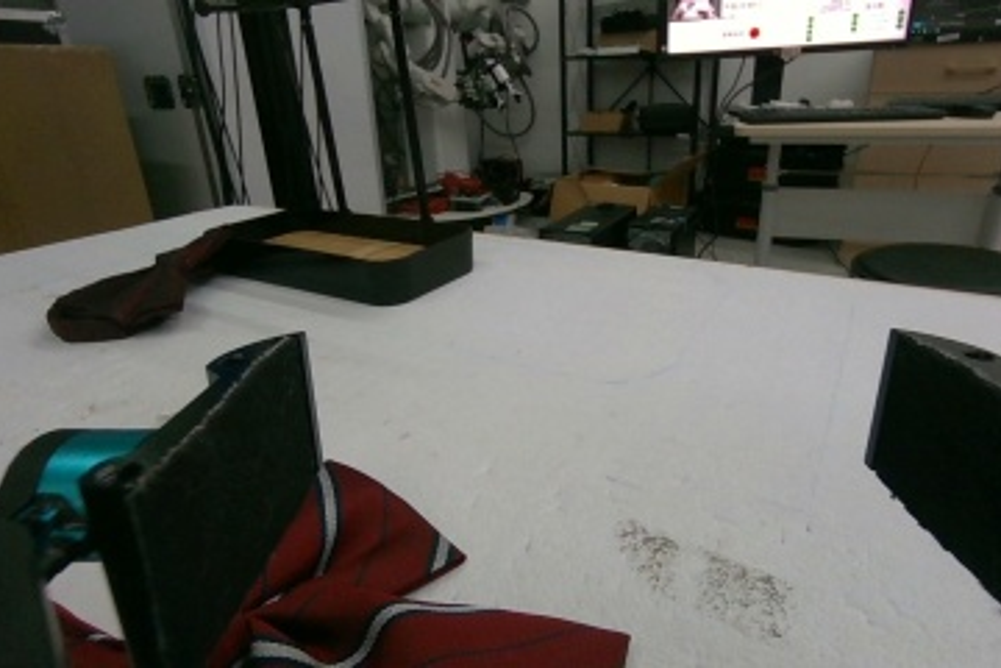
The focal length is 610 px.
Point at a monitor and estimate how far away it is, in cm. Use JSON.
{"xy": [702, 32], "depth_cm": 157.1}
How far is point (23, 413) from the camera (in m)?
0.27
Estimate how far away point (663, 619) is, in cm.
16.0
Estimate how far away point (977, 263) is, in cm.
108.3
